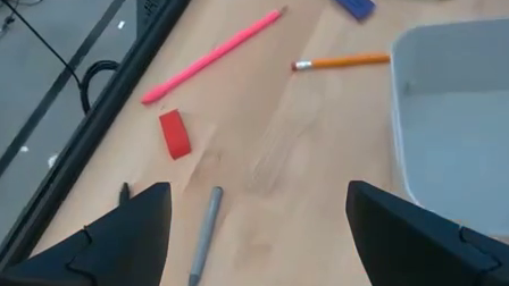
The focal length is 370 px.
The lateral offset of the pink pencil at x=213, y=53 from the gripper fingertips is 2.7 centimetres to the left.
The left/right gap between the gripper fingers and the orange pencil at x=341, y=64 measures 9.6 centimetres to the right.
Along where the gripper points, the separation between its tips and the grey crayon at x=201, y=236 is 16.1 centimetres.
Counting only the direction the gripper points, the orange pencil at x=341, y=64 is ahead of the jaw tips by 25.4 centimetres.
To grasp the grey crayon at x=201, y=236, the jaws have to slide left.
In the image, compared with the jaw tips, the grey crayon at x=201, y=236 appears lower.
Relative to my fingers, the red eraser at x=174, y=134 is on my left.
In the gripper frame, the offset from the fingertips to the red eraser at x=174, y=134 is 6.2 centimetres to the left, 6.4 centimetres down and 23.7 centimetres forward.
